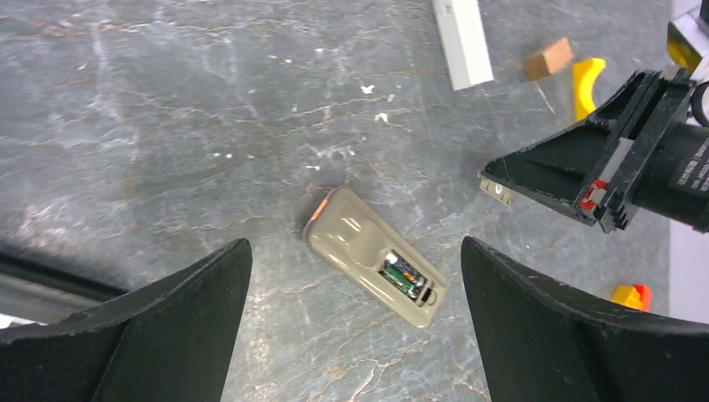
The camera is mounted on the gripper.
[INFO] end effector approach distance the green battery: 4.9 cm
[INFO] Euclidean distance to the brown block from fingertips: 33.7 cm
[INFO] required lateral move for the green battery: right
